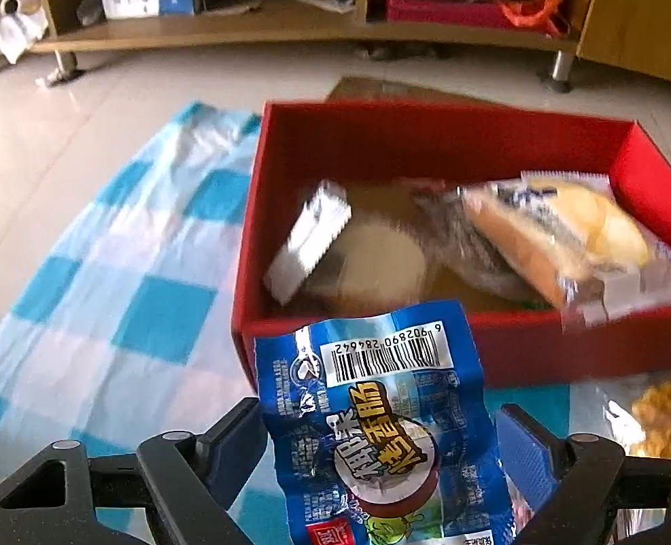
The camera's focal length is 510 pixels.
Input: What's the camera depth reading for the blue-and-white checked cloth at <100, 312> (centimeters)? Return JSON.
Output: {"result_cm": 30.8}
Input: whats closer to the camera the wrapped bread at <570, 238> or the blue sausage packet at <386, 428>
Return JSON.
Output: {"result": "blue sausage packet"}
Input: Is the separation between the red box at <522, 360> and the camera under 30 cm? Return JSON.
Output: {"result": true}
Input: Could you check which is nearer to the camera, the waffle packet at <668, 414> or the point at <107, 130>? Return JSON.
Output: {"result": "waffle packet at <668, 414>"}
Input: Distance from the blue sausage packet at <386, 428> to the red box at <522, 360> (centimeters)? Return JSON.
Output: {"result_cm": 13.2}
